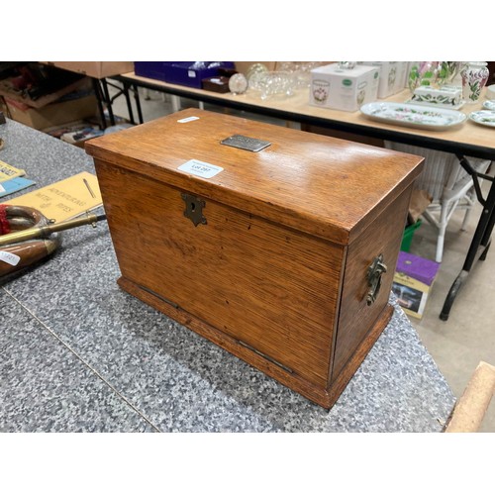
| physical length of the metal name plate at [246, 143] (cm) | 6.9 |
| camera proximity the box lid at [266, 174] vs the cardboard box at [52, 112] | box lid |
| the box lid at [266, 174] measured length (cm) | 42.7 |
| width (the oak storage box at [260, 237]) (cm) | 31.5 |
